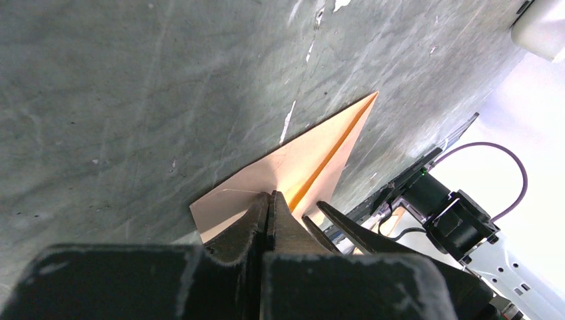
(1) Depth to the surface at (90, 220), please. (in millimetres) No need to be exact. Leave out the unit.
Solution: 82
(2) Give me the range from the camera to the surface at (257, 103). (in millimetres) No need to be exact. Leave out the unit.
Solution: 97
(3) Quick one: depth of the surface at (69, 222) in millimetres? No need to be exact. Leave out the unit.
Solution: 78
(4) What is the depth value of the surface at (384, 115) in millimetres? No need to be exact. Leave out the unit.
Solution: 197
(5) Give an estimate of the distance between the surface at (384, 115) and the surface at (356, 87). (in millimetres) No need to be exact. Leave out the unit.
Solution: 67
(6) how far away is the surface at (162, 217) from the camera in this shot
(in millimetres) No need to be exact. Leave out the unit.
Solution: 105
